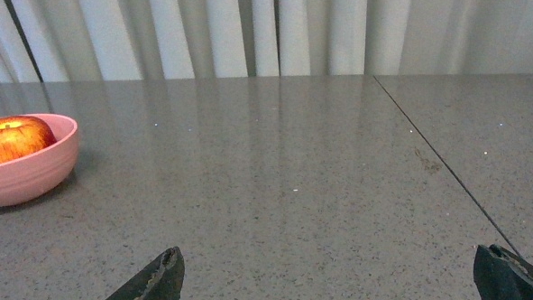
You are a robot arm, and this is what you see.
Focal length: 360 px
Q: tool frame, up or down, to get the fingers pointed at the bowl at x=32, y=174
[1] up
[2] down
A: [2] down
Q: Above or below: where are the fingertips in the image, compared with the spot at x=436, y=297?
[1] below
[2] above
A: [2] above
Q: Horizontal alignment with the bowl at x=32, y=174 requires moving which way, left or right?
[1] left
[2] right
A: [1] left
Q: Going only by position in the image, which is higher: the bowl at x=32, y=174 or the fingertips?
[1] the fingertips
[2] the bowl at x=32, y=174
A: [2] the bowl at x=32, y=174
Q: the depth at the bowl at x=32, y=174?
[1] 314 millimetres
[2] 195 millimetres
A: [1] 314 millimetres
